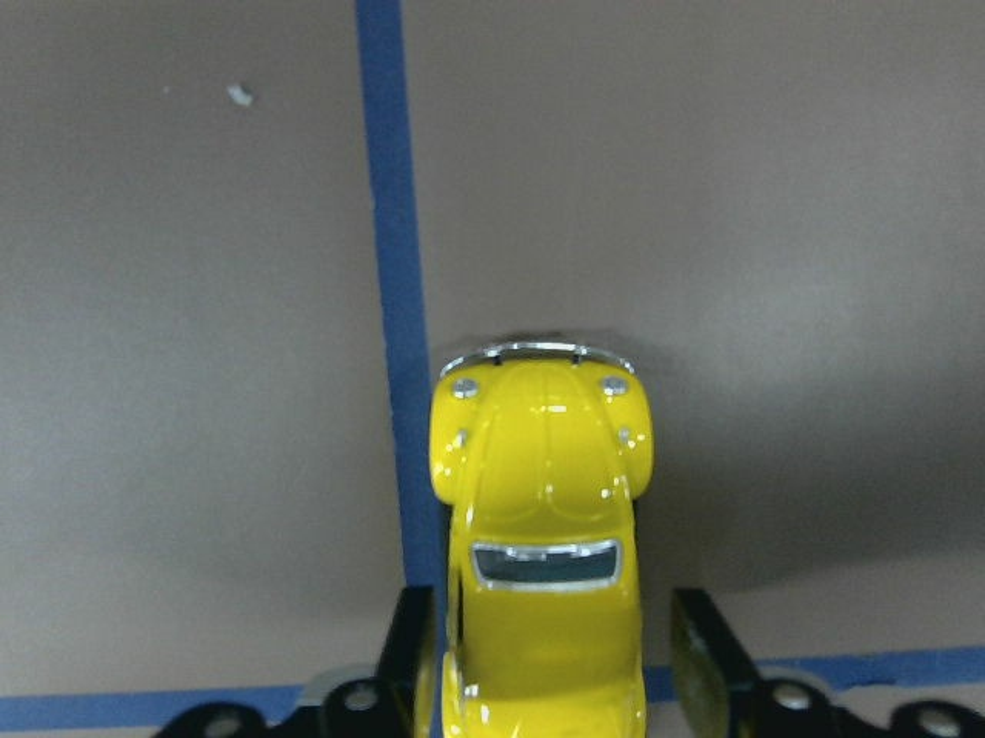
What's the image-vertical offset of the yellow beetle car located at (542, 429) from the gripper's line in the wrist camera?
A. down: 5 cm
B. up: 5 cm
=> B
